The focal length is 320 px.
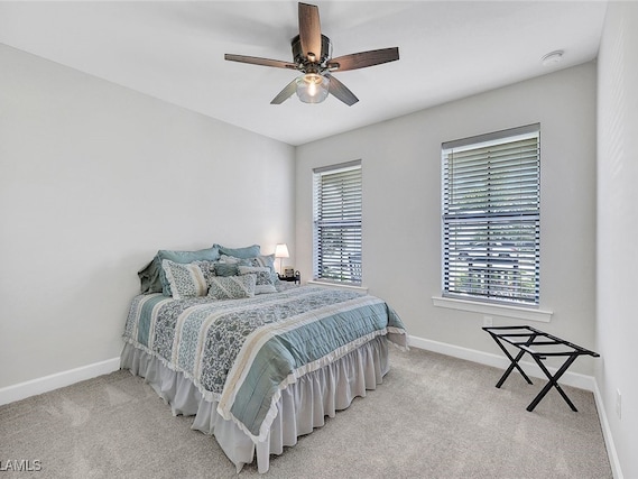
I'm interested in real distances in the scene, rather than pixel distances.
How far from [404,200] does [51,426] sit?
3.68 meters

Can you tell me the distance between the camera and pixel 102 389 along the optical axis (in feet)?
8.77

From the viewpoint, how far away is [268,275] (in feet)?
10.9

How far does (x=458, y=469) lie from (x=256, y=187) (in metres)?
3.71

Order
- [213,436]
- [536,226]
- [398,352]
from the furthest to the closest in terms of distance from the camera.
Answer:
1. [398,352]
2. [536,226]
3. [213,436]

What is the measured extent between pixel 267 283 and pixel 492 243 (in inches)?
90.3

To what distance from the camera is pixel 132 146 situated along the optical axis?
319cm

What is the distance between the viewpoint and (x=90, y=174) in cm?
290

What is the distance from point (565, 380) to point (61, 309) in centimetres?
438

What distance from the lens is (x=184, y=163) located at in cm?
360

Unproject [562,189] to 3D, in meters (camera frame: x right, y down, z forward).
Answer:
(2.12, -0.44, 2.73)

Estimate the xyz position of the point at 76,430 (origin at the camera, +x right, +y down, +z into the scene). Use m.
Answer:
(-1.60, 1.26, 2.12)

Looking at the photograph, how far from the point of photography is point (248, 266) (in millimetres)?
3389

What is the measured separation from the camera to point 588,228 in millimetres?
2625

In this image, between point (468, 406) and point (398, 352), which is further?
point (398, 352)

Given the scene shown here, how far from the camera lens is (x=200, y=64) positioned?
8.87ft

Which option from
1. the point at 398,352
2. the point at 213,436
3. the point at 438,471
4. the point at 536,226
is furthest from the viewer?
the point at 398,352

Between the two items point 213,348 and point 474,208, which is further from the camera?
point 474,208

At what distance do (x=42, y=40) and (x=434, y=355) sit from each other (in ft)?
14.5

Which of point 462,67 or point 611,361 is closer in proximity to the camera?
point 611,361

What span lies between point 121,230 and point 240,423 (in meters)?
2.30

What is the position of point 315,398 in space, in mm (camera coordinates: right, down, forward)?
(-21, 1078, 2149)

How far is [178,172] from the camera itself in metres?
3.55
